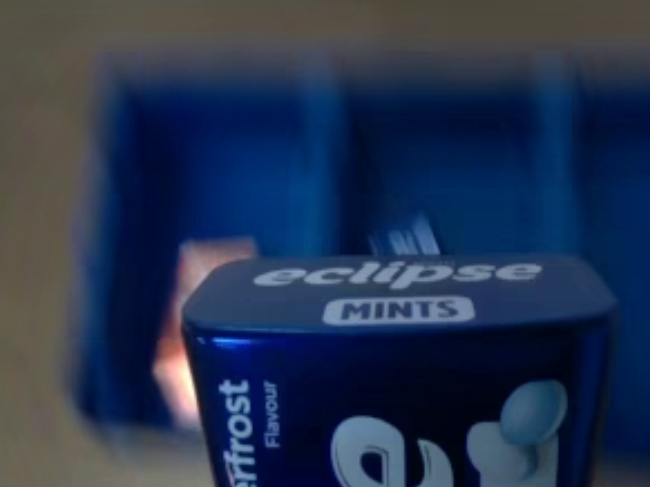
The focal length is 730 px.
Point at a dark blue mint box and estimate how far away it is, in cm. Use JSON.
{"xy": [400, 376], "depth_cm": 6.3}
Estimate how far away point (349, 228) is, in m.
0.326
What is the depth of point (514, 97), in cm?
31.1
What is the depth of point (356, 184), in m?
0.337
